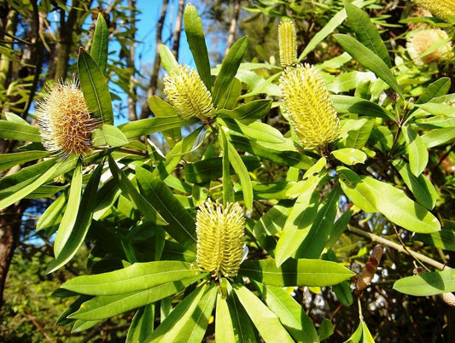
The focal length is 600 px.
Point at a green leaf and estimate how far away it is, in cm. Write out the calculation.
Location: (133, 278)
Opposite edges: (61, 287), (205, 273)
Apparent size = sqrt((205 - 61)**2 + (287 - 273)**2) = 145 px
Physical size ~ 13.5 cm
Depth = focal length * physical size / apparent size = 600 * 13.5 / 145 = 55.9 cm
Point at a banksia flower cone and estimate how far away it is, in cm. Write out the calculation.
Location: (309, 107)
Opposite edges: (294, 68), (323, 146)
Apparent size = sqrt((323 - 294)**2 + (146 - 68)**2) = 83 px
Physical size ~ 8.5 cm
Depth = focal length * physical size / apparent size = 600 * 8.5 / 83 = 61.4 cm
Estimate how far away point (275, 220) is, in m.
0.654
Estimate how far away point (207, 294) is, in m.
0.608
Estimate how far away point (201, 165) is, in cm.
70.1
